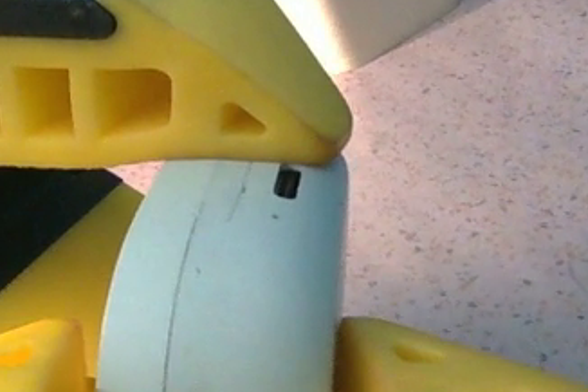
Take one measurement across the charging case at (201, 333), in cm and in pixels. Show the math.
Actual size ≈ 2.6 cm
Endpoints: (102, 326), (334, 344)
Size in pixels = √((334 − 102)² + (344 − 326)²) = 233 px
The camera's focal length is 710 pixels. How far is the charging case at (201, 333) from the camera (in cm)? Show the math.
Depth = focal length × actual size ÷ size in pixels = 710 × 2.6 ÷ 233 = 7.9 cm
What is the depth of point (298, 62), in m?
0.10
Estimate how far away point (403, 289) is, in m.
0.31
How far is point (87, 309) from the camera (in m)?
0.12
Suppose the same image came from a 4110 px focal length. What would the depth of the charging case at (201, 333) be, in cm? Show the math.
Depth = focal length × actual size ÷ size in pixels = 4110 × 2.6 ÷ 233 = 45.9 cm
